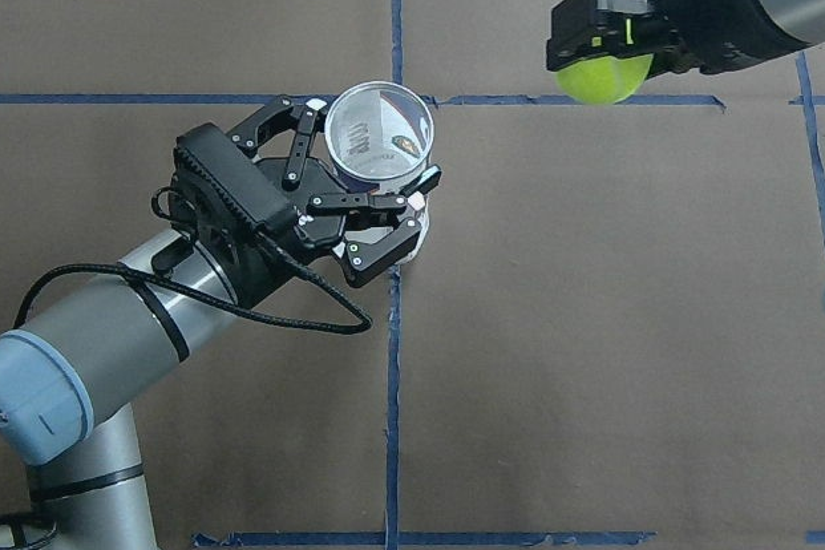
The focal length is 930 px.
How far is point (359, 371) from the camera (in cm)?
79.9
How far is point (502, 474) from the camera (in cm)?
77.5
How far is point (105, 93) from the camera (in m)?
0.90
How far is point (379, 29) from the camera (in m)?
0.93
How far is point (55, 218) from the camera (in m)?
0.85
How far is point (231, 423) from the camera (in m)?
0.79
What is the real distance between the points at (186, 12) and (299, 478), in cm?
46.9
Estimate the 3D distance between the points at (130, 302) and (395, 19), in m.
0.47
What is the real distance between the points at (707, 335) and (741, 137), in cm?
20.1
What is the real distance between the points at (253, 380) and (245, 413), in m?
0.03
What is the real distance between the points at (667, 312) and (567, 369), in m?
0.10
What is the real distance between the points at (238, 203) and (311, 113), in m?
0.15
